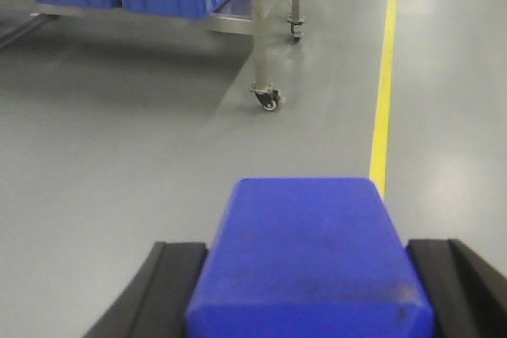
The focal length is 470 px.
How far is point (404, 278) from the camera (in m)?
0.09
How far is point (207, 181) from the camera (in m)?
1.58
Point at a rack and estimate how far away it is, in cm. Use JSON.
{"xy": [244, 15], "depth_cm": 184.8}
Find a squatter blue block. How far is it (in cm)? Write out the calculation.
Location: (310, 301)
Endpoints: (197, 284), (420, 284)
Apparent span = 420 - 197 = 223 px
Real span ≈ 4.2 cm
Depth = focal length · real span / apparent span = 470 · 4.2 / 223 = 8.9 cm
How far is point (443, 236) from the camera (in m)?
1.42
